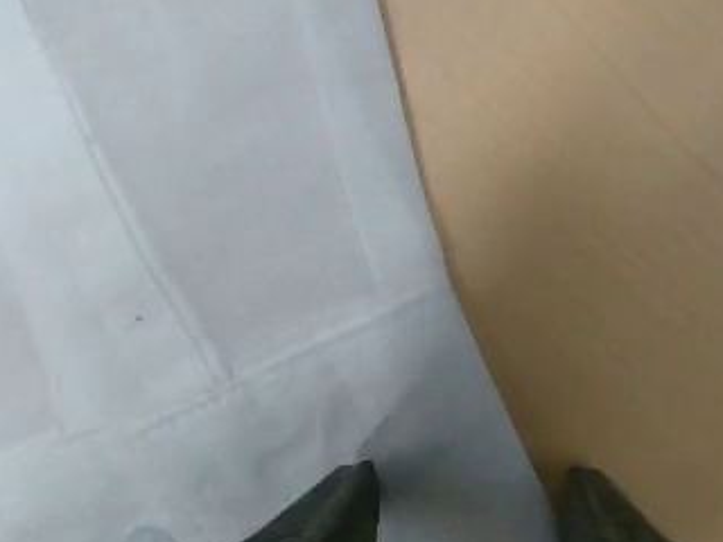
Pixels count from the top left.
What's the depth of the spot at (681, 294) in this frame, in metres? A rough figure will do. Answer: 0.13 m.
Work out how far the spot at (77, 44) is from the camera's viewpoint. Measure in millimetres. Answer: 142 mm.
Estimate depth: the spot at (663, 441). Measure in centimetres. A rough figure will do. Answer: 14 cm.
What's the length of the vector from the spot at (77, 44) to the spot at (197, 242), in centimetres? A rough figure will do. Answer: 3 cm.
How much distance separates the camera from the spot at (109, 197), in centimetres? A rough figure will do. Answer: 15 cm.
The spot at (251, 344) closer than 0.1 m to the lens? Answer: Nope.
